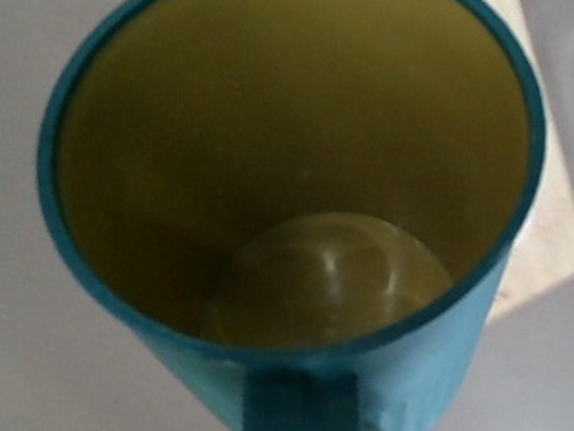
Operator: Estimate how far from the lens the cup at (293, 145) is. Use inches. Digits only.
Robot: 7.1
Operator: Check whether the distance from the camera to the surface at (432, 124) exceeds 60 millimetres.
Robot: Yes.
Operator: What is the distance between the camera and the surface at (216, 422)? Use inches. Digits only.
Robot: 27.5
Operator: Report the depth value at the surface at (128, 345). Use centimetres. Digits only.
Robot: 62.4
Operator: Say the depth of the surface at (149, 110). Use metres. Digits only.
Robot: 0.155
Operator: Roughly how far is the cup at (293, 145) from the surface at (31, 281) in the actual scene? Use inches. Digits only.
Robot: 17.2
